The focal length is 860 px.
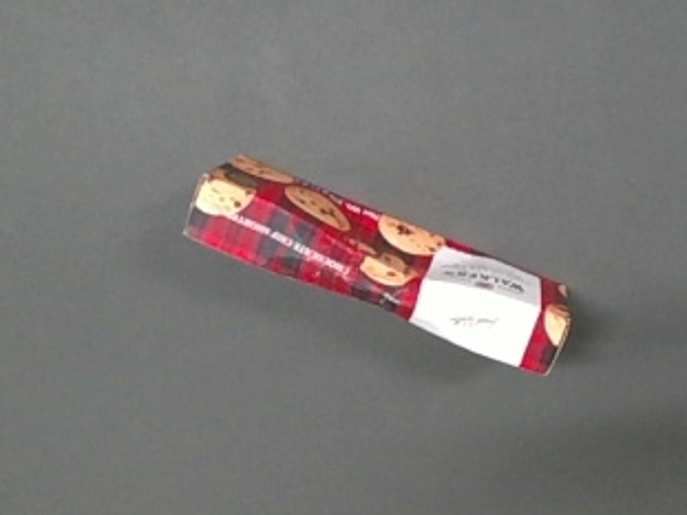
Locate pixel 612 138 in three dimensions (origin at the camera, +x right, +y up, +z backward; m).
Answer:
(0.181, 0.081, -0.569)

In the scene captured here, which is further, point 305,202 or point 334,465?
point 334,465

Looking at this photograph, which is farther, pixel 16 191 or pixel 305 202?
pixel 16 191

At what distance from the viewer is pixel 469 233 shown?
59.2cm

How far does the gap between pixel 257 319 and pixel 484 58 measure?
239 millimetres

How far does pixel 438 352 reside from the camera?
607 mm

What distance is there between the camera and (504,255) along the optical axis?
1.934 feet

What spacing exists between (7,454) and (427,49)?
16.77 inches

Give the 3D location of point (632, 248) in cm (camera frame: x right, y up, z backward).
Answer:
(19.9, 0.7, -57.5)

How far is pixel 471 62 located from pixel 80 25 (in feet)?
0.846

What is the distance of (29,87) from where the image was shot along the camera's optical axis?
24.55 inches

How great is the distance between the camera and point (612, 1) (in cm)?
55.8

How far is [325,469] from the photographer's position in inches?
24.91

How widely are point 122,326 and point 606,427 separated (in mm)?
356

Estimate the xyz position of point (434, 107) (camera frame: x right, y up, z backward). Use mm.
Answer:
(62, 100, -585)

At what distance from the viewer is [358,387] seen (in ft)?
2.035

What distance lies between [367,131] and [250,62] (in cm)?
8.8

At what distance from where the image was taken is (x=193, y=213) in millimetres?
520

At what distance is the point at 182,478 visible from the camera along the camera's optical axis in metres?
0.650

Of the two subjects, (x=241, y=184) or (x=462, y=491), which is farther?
(x=462, y=491)

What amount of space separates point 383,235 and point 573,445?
0.209m
